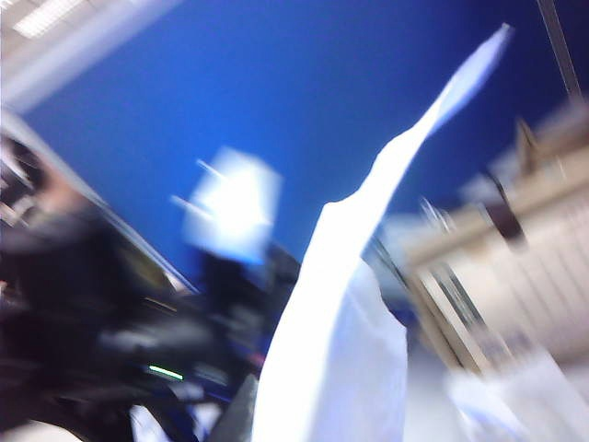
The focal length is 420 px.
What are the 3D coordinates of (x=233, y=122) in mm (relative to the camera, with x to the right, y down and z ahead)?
(-79, -116, 499)

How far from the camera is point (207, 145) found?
1.658ft

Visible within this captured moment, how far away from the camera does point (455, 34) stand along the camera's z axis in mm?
513

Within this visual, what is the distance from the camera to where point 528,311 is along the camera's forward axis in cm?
34.8

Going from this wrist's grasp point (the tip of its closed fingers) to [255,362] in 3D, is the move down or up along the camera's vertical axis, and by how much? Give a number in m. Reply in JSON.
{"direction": "down", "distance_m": 0.043}

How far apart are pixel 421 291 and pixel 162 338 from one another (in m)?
0.224

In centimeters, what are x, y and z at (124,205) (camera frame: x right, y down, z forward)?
(-21.5, -1.7, 51.5)

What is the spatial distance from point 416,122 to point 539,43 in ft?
0.650

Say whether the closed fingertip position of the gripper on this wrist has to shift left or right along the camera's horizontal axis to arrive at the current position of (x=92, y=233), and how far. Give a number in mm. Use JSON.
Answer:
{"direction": "left", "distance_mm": 107}

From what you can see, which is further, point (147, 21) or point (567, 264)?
point (147, 21)

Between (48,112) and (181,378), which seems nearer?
(181,378)

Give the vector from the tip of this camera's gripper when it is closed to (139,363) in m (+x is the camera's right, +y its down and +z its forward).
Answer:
(-0.083, 0.046, 0.147)

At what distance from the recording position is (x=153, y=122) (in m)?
0.491

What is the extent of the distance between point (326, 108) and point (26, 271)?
37.1 centimetres

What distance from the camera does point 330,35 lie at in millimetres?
483

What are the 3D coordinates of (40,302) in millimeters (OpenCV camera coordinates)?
(-140, 45, 227)

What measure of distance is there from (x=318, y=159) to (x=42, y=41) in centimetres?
33.4

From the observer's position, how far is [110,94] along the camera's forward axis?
18.95 inches

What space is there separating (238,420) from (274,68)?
1.500ft

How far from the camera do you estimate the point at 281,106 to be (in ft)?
1.630

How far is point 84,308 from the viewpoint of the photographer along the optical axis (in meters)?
0.234

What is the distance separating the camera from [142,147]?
1.630 feet

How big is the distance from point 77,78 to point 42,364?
0.355m

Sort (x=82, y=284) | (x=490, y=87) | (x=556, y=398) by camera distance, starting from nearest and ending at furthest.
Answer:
(x=82, y=284)
(x=556, y=398)
(x=490, y=87)

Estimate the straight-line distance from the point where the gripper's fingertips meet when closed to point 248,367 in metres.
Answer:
0.148

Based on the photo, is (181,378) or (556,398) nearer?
(181,378)

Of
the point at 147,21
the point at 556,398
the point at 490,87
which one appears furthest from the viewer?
the point at 490,87
